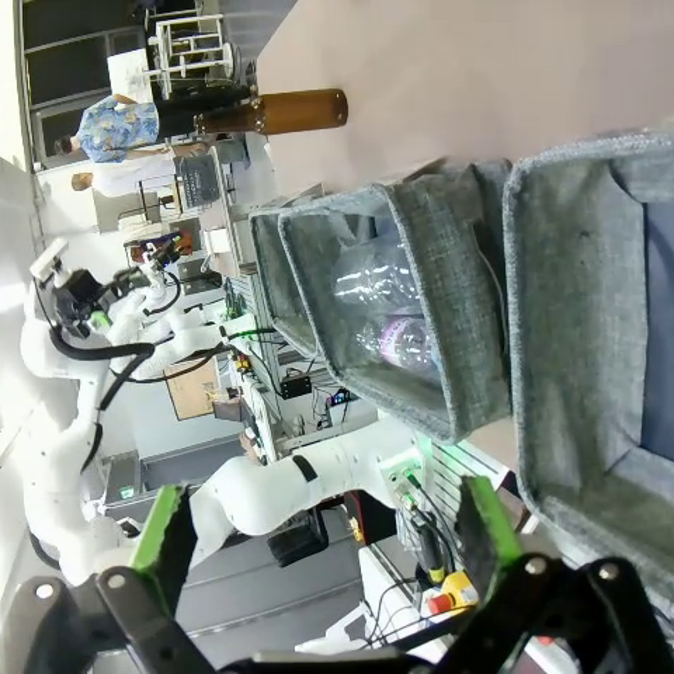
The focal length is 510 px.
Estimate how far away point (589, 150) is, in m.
0.192
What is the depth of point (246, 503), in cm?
86.7
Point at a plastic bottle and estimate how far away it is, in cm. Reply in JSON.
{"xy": [374, 277], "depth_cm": 52.3}
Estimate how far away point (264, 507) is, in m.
0.874
